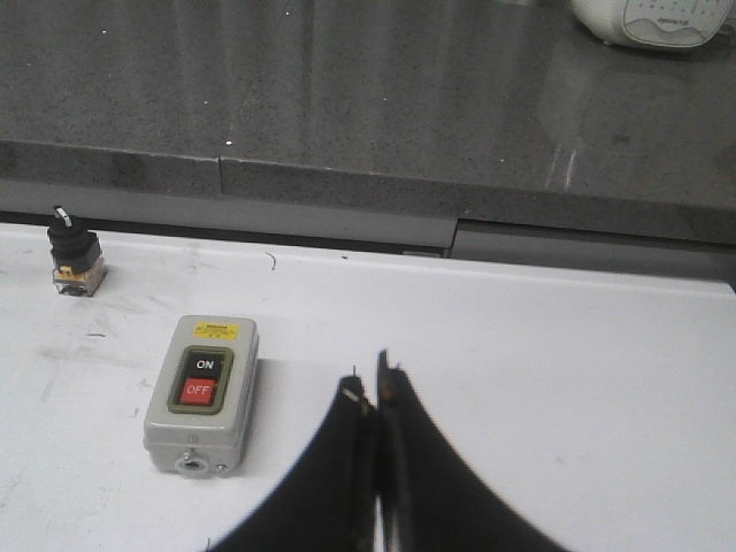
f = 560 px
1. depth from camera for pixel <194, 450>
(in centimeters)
34.9 cm
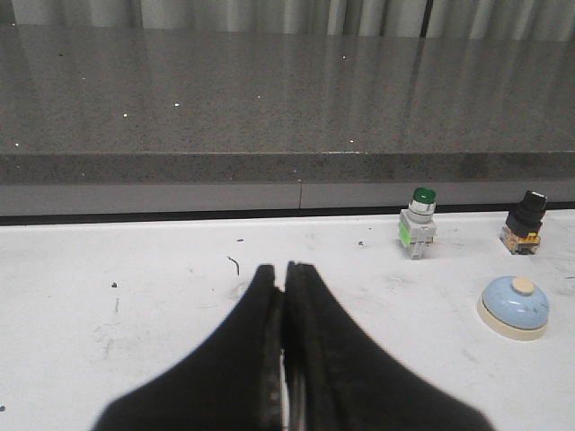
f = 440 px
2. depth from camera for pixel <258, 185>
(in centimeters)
54.9 cm
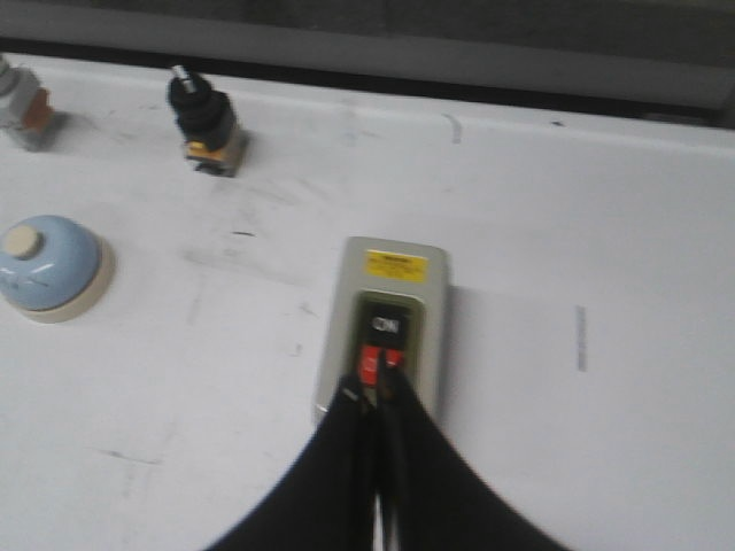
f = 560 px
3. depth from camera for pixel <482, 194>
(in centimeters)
36.4 cm
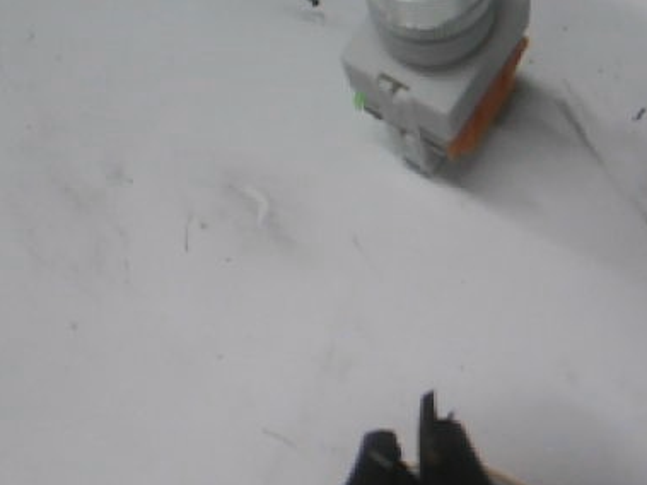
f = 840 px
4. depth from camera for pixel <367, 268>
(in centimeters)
22.5 cm
